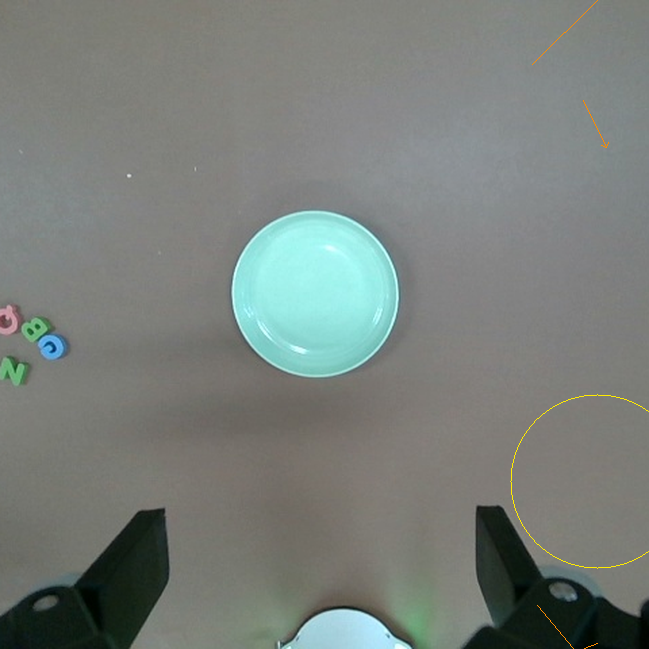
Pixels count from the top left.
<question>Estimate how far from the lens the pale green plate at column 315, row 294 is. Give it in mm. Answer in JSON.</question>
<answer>{"answer_mm": 641}</answer>
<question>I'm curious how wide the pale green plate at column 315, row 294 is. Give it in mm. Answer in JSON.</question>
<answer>{"answer_mm": 199}</answer>
